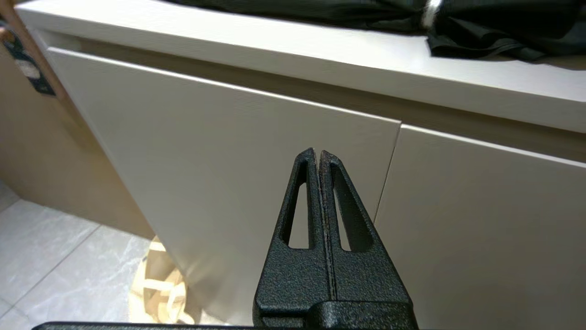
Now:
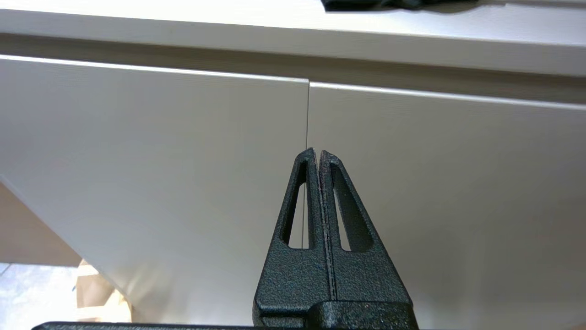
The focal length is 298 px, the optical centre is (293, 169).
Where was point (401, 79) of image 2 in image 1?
[501, 134]
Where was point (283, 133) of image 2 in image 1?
[361, 166]
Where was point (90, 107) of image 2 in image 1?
[190, 114]
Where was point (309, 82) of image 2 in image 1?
[401, 124]
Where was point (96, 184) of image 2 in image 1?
[180, 178]
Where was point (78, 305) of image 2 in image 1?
[146, 274]
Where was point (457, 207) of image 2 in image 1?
[544, 278]
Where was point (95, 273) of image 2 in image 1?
[163, 250]
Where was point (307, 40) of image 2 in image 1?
[404, 83]
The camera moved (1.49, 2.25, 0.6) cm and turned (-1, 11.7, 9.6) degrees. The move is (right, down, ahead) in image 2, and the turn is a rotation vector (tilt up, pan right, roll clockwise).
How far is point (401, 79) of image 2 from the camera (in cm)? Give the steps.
In image 1: (501, 134)
Lens distortion: small
With the camera's turn undone = (501, 134) rotated by (1, -11.7, -9.6) degrees = (414, 107)
Disparity in y = 107 - 79 = 28 px
Pixels from centre = 107 - 169 = -62 px
Depth = (focal length * move down - pixels from centre * move ahead) / disparity = (298 * 2.25 - (-62) * 0.6) / 28 = (670.5 - (-37.2)) / 28 = 707.7 / 28 = 25.3 cm
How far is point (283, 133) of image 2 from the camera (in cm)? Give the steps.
In image 1: (361, 166)
Lens distortion: small
With the camera's turn undone = (361, 166) rotated by (1, -11.7, -9.6) degrees = (297, 155)
Disparity in y = 155 - 133 = 22 px
Pixels from centre = 155 - 169 = -14 px
Depth = (focal length * move down - pixels from centre * move ahead) / disparity = (298 * 2.25 - (-14) * 0.6) / 22 = (670.5 - (-8.4)) / 22 = 678.9 / 22 = 30.9 cm
